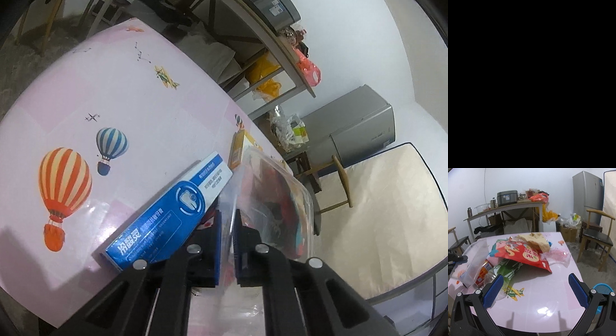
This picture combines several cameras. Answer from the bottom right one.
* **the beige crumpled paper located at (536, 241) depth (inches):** 11.5
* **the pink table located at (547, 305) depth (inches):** 6.5
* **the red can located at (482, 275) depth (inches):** 8.3
